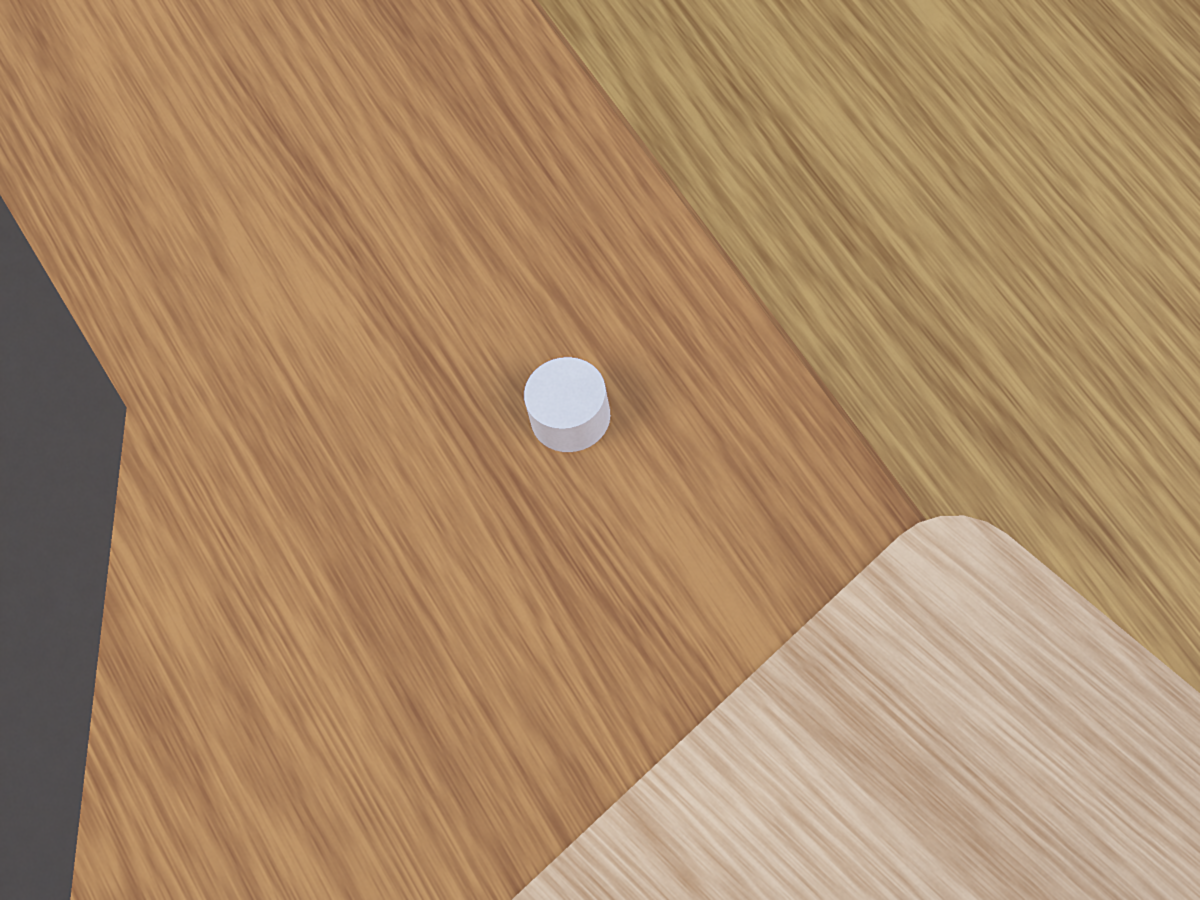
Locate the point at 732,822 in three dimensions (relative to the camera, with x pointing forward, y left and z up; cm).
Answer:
(47.6, -2.8, -8.0)

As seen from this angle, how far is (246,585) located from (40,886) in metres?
0.191

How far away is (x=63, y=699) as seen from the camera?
342 millimetres

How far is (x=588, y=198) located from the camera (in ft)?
1.829

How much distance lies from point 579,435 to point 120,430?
15.9cm

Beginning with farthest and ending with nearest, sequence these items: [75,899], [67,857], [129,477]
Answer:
[129,477] > [75,899] > [67,857]

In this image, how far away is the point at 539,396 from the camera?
518 millimetres

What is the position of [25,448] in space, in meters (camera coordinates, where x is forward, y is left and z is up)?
(0.331, 0.086, 0.000)

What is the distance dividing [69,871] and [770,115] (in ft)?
4.131

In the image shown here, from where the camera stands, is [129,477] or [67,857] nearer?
[67,857]

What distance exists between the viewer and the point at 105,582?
0.365 meters

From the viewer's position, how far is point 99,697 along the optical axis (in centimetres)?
50.6

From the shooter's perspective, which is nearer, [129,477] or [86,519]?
[86,519]

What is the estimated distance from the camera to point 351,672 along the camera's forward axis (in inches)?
19.78

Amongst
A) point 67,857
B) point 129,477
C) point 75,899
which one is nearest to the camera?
point 67,857

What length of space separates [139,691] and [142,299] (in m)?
0.106

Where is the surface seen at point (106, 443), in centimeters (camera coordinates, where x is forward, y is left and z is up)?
(36.9, 8.2, 0.1)

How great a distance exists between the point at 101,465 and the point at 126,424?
0.177 metres

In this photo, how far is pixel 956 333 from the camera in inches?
57.06

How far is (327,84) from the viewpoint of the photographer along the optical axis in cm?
58.3

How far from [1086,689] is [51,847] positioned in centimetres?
24.0

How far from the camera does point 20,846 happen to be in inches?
12.61
